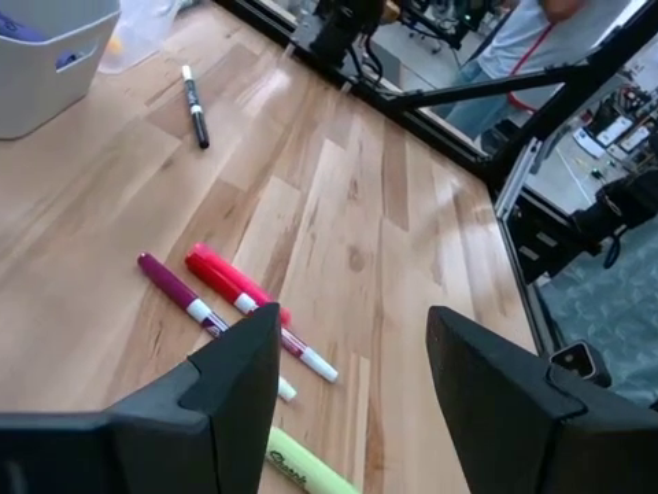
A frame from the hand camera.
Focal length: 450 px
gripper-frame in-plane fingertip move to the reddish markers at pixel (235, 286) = 75 mm to the left, 81 mm down
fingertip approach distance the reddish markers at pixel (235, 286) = 203 mm
